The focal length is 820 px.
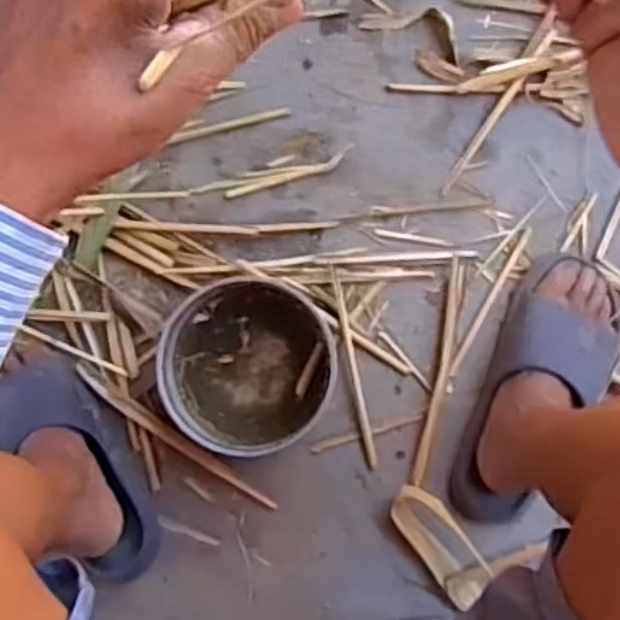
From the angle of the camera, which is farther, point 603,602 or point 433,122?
point 433,122

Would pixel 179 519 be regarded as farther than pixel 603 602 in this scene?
Yes

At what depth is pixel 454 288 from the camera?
81.9 cm

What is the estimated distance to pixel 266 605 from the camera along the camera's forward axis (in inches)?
32.28

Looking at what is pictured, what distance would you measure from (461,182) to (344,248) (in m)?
0.14

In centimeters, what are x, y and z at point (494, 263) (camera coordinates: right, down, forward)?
(18.8, -4.7, 82.3)

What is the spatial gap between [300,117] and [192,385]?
0.29 metres

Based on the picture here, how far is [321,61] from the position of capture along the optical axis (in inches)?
32.40

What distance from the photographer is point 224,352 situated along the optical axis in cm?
79.1

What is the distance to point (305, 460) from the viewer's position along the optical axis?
82.1 centimetres

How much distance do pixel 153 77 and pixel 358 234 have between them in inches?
21.92

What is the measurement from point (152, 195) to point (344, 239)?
19.6 cm

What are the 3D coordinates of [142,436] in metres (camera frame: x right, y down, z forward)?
(-0.167, 0.127, 0.828)

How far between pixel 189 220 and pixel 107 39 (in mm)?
564

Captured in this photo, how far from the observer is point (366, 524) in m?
0.82

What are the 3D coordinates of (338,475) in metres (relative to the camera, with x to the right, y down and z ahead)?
(0.029, 0.167, 0.822)

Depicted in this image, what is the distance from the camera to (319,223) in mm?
820

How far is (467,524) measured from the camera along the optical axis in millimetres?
804

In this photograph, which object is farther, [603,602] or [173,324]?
[173,324]

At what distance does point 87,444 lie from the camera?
0.78 meters

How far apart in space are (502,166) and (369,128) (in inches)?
5.57
